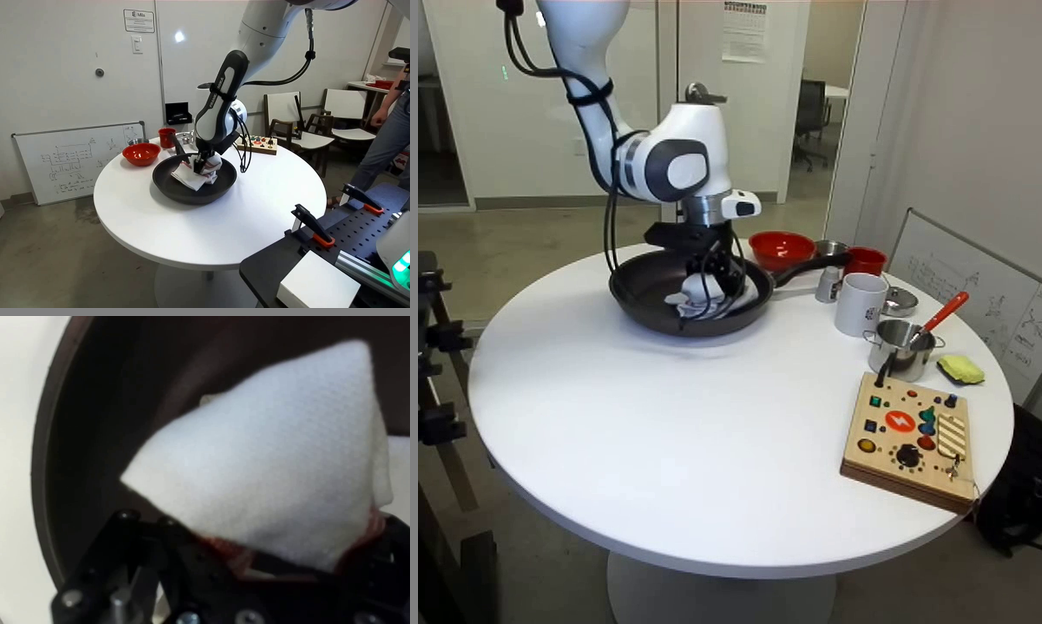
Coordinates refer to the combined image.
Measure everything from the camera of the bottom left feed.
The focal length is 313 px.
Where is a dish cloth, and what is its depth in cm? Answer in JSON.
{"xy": [274, 461], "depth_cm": 11.1}
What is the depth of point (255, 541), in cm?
11.7
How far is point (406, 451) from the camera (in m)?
0.162
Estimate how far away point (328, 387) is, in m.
0.109
